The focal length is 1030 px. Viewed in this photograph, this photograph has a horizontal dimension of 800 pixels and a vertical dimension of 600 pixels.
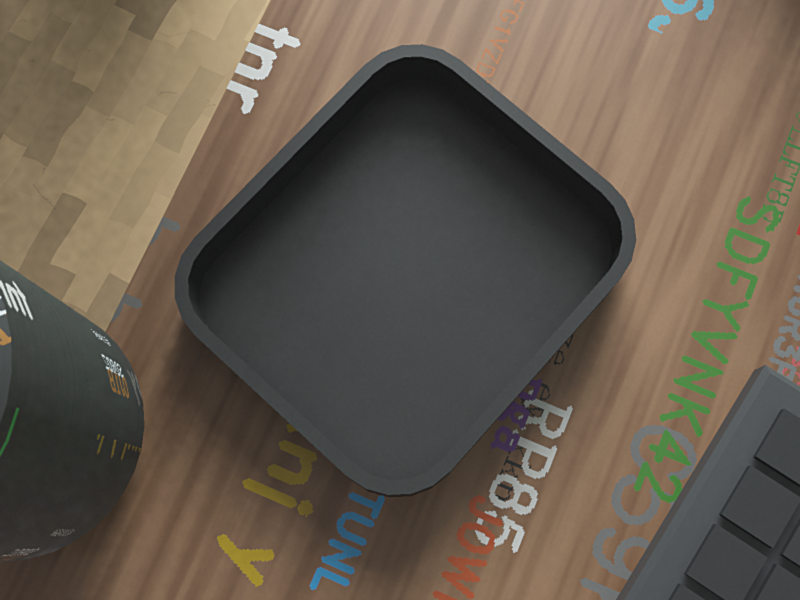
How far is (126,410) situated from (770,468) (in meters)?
0.179

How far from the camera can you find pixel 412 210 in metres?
0.316

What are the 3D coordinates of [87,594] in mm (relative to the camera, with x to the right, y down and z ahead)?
(-89, 84, 294)

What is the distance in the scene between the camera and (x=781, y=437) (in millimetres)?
285

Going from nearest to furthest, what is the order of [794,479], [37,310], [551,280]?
[37,310], [794,479], [551,280]

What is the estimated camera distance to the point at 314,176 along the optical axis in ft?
1.045

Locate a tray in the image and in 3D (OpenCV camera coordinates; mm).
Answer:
(405, 267), at (2, -10, 312)

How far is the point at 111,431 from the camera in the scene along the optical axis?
10.50 inches

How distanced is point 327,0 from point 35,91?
0.098 m

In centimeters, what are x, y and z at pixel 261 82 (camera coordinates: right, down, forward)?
(-4.4, -7.0, 32.9)

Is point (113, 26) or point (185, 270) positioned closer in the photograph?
point (185, 270)

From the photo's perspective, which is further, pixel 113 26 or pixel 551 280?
pixel 113 26

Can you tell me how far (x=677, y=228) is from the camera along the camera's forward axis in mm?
317

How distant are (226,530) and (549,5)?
19.4 cm

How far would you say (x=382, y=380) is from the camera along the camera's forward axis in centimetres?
30.4

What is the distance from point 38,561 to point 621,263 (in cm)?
18.8

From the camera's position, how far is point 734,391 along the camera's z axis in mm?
305

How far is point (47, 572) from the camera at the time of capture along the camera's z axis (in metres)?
0.295
